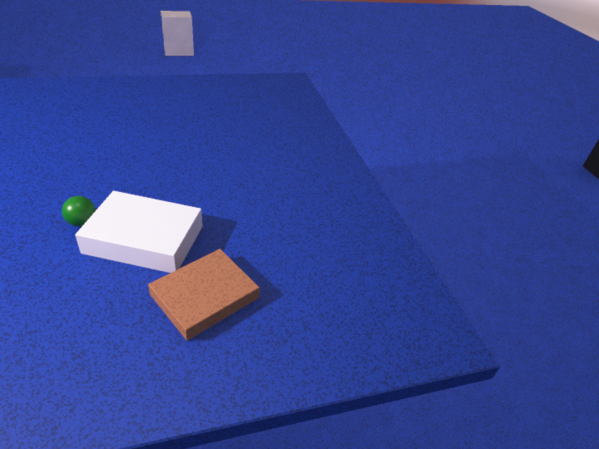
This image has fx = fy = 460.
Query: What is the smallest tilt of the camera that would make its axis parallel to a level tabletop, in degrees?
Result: 41°
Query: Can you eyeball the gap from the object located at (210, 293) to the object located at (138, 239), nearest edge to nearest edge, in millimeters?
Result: 11 millimetres
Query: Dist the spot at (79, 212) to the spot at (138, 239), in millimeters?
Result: 103 millimetres
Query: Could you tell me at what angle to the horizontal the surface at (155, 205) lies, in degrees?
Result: 0°
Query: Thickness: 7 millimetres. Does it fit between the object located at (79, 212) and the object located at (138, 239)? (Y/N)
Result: Y
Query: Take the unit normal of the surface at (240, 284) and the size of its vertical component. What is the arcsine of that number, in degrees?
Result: 90°
